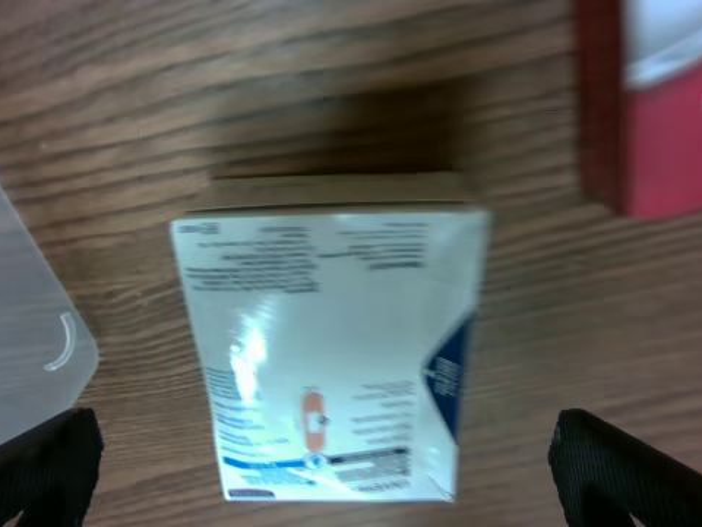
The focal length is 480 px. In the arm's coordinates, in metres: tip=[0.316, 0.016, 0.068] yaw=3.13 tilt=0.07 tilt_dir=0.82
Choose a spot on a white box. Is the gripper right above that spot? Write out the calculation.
White box: pixel (331, 286)
Where the gripper would land: (326, 317)
Error right in the picture ≈ 0.001 m
Error up in the picture ≈ 0.010 m
Picture right, in the arm's axes = (cos(yaw), sin(yaw)) = (cos(3.13), sin(3.13)) = (-1.000, 0.012)
Picture up, in the arm's axes = (-sin(yaw), cos(yaw)) = (-0.012, -1.000)
Move = error right × picture right + error up × picture up = 0.001 × (-1.000, 0.012) + 0.010 × (-0.012, -1.000) = (-0.001, -0.010) m
Goal = tip + move = (0.316, 0.016) + (-0.001, -0.010) = (0.315, 0.006) m
Distance to move = √((-0.001)² + (-0.010)²) = 0.010 m
Lined up (within 0.02 m)? 0.010 < 0.02, so yes
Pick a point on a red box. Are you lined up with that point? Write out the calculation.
Red box: pixel (685, 59)
Where the gripper would land: (326, 317)
Error right in the picture ≈ 0.077 m
Error up in the picture ≈ 0.067 m
Picture right, in the arm's axes = (cos(yaw), sin(yaw)) = (cos(3.13), sin(3.13)) = (-1.000, 0.012)
Picture up, in the arm's axes = (-sin(yaw), cos(yaw)) = (-0.012, -1.000)
Move = error right × picture right + error up × picture up = 0.077 × (-1.000, 0.012) + 0.067 × (-0.012, -1.000) = (-0.078, -0.066) m
Goal = tip + move = (0.316, 0.016) + (-0.078, -0.066) = (0.238, -0.050) m
Distance to move = √((-0.078)² + (-0.066)²) = 0.102 m
Lined up (within 0.02 m)? 0.102 ≥ 0.02, so no
